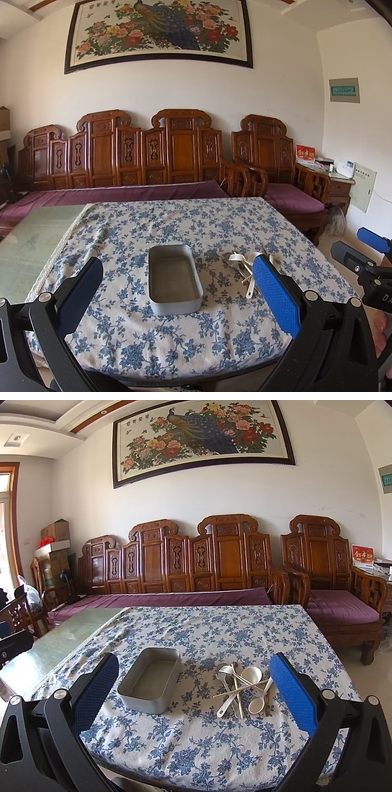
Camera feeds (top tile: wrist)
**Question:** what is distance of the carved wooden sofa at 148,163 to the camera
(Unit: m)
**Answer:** 1.539 m

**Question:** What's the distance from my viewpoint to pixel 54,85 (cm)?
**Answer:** 117.7 cm

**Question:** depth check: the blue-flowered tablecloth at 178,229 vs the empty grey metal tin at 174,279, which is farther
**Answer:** the blue-flowered tablecloth

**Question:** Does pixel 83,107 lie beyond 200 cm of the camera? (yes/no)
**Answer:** no

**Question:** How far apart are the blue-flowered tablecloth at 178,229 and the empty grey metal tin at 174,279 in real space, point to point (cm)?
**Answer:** 26.6 cm

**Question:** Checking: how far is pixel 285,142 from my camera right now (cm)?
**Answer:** 171.2 cm

